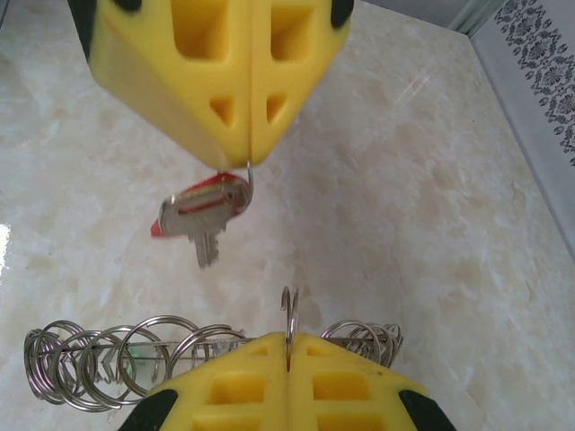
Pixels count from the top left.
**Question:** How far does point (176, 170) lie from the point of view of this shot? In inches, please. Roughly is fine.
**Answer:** About 13 in.

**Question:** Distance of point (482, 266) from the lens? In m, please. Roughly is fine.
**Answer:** About 0.43 m.

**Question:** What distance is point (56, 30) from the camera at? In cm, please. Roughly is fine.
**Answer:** About 35 cm.

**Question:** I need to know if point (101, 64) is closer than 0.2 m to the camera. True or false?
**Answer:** True.

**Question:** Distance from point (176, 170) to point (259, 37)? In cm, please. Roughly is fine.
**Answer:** About 28 cm.

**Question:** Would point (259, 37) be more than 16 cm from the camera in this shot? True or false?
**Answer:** False.

